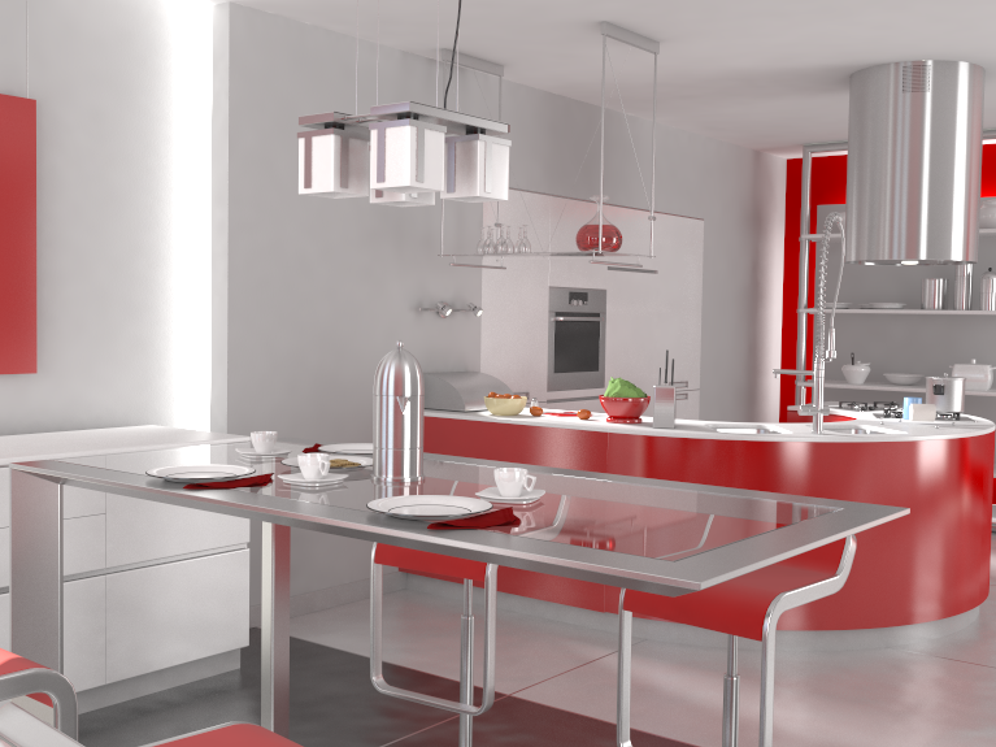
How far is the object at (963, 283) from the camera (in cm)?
744.8
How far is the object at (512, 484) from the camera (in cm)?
212.8
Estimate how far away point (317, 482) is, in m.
2.30
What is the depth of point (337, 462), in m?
2.52
